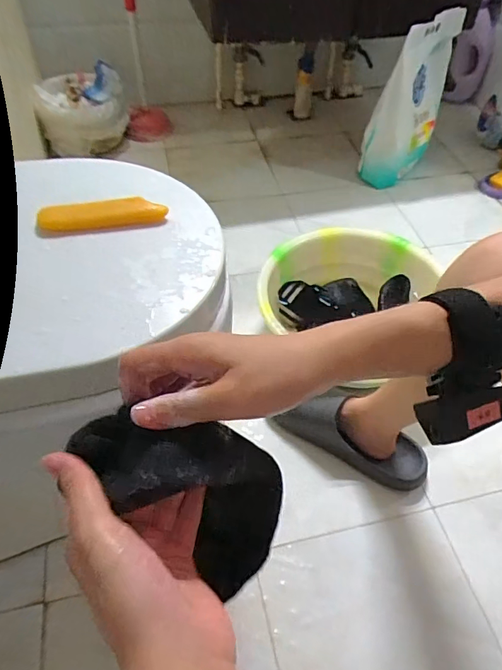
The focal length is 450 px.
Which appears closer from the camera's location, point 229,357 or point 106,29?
point 229,357

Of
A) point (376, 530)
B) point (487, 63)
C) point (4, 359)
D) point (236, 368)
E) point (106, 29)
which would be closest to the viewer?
point (236, 368)

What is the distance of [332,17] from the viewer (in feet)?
3.289

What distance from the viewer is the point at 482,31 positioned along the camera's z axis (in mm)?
1323

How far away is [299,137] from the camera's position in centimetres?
130.8

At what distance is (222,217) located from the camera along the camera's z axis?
3.855ft

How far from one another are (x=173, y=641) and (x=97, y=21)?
3.938 feet

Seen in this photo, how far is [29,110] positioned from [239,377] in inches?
42.60

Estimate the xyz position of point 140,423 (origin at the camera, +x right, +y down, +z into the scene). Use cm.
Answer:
(-6.0, 4.8, 24.2)

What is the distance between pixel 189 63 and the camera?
123.4cm

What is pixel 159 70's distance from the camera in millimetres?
1275

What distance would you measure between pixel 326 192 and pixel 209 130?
14.31 inches

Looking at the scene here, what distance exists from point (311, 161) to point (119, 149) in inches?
20.96

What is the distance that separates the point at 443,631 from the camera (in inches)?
24.40

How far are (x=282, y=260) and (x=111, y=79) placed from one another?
637 mm

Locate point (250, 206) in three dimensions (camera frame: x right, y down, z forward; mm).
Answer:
(-2, -336, 1172)

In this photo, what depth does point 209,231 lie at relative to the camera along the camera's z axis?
476 millimetres

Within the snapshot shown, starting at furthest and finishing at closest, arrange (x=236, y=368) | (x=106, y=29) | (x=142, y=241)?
(x=106, y=29), (x=142, y=241), (x=236, y=368)

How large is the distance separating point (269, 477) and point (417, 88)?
44.93 inches

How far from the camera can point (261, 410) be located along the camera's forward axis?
0.249 metres

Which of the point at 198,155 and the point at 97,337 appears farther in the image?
the point at 198,155

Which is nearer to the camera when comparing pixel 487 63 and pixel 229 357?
pixel 229 357

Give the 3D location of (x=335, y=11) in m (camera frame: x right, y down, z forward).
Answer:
(0.183, -0.705, 0.974)
